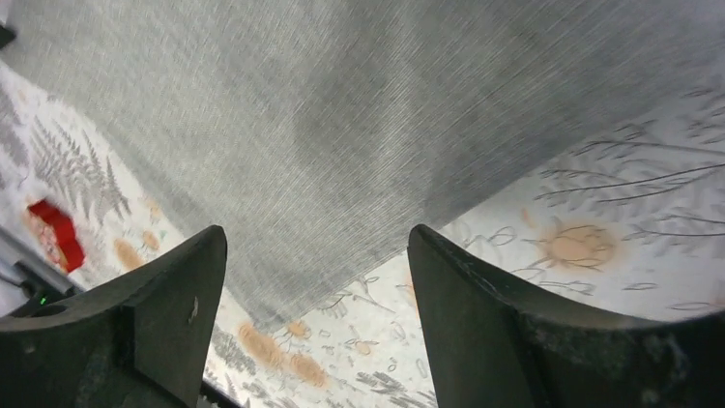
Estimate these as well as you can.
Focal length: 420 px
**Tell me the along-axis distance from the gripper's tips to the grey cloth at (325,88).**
0.056 m ahead.

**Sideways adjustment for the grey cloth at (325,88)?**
Just about 0.003 m to the right.

